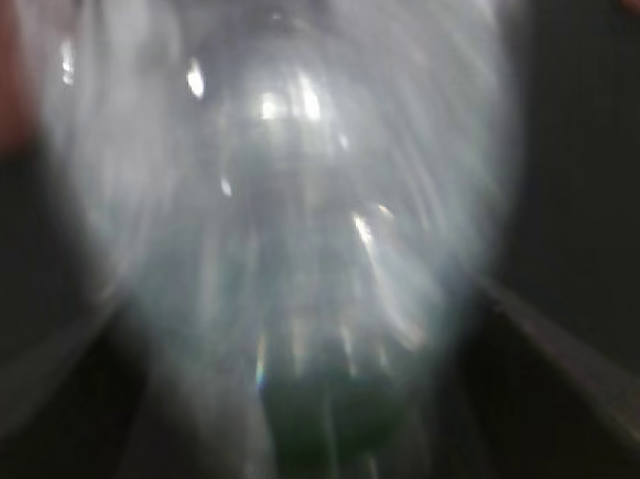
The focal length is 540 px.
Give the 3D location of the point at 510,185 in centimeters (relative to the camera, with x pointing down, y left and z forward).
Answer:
(-1.6, -5.7, 16.1)

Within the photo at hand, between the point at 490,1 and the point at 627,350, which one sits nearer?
the point at 627,350

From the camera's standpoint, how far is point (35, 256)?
16.0 centimetres

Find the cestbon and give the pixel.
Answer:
(286, 208)

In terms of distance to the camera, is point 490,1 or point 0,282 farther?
point 490,1

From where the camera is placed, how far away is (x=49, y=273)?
0.510 ft

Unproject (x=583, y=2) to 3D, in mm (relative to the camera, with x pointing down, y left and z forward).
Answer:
(-93, -103, 210)

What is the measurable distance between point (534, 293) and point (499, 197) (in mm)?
32

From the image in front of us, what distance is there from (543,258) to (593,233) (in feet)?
0.06

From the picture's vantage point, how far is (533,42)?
0.650 feet

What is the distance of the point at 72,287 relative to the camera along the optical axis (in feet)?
0.50

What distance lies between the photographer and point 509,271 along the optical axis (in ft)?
0.47

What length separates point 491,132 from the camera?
0.17m

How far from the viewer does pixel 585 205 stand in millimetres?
155

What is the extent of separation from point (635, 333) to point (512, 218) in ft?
0.14

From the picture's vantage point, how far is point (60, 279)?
154 millimetres

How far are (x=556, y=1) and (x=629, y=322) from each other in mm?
138
